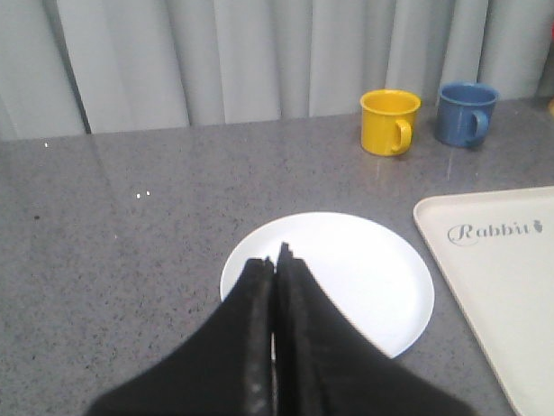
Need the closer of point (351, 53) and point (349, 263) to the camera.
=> Point (349, 263), by the look of it.
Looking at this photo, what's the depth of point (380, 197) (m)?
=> I'd say 0.519 m.
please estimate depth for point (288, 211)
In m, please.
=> 0.507 m.
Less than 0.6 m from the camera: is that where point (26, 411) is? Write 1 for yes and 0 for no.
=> 1
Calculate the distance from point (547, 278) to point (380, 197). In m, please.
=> I'd say 0.185 m.
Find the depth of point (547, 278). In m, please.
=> Roughly 0.399 m from the viewpoint.
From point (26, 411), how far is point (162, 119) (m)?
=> Around 0.451 m.
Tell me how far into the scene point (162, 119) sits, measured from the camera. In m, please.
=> Its depth is about 0.681 m.
